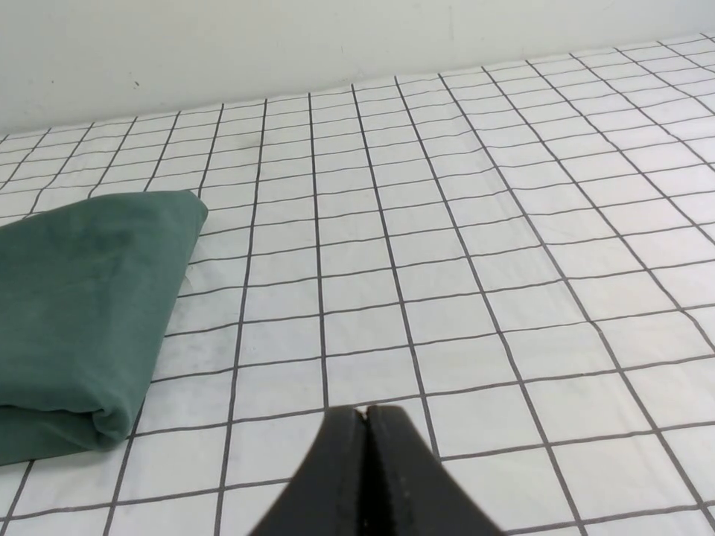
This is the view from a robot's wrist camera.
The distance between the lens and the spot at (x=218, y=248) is 18.8 inches.
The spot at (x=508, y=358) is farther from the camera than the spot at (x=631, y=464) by 2.5 inches.
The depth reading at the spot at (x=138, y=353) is 13.5 inches.
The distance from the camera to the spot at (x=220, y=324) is 15.7 inches.
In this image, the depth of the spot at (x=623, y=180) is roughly 19.4 inches.
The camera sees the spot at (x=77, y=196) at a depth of 22.7 inches.
